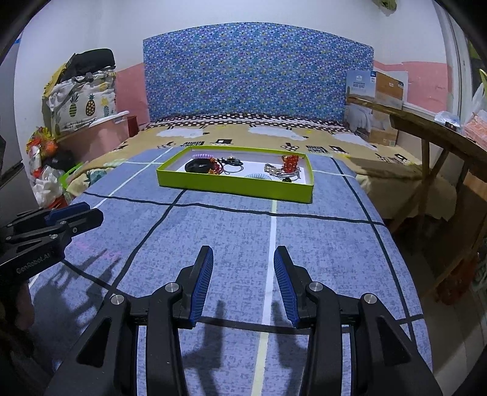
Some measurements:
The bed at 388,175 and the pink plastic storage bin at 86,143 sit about 1569mm from each other.
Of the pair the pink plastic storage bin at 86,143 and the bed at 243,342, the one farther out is the pink plastic storage bin.
